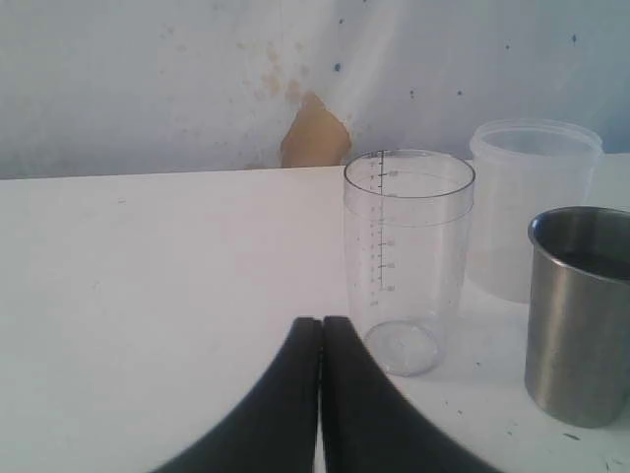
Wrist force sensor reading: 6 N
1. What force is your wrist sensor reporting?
My wrist force sensor is reporting 6 N.
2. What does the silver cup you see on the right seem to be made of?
It seems to be made of metal, perhaps stainless steel.
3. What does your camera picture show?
It shows three open-looking, cup-like vessels grouped on the right side of a white tabletop, with a marked pale wall behind them.
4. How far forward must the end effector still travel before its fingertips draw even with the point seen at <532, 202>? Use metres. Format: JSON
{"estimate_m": 0.251}
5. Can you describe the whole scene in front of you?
A white surface stretches out in front of me, mostly empty on the left. On the right stand a clear cup with markings on its side, a cloudy white container behind it and a silver cup closer to me. Behind them is a pale wall with a tan patch and some dark spots, and a dark pointed shape sticks up at the bottom of the view.
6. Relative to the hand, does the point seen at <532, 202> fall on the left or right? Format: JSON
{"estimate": "right"}
